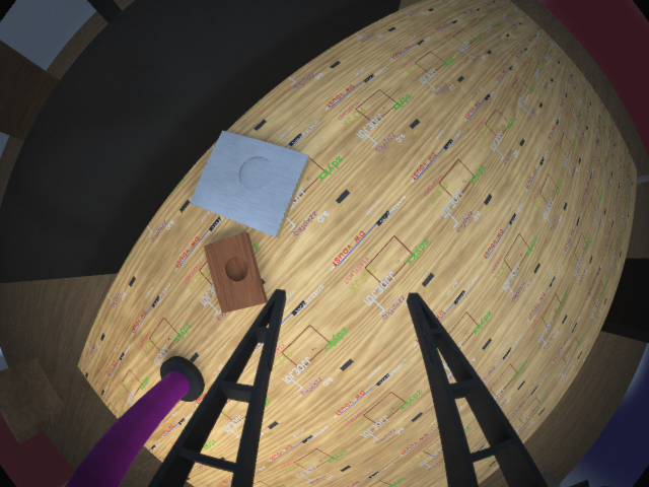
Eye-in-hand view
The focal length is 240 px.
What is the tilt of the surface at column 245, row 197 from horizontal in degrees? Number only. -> 0
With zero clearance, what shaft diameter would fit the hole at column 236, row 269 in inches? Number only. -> 1.5
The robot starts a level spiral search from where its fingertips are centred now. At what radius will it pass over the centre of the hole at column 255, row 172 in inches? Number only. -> 6.9
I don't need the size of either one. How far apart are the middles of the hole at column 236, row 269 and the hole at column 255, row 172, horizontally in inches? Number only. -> 5.7
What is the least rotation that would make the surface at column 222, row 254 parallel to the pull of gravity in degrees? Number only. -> 90
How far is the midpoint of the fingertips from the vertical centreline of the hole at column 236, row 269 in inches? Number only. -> 5.6
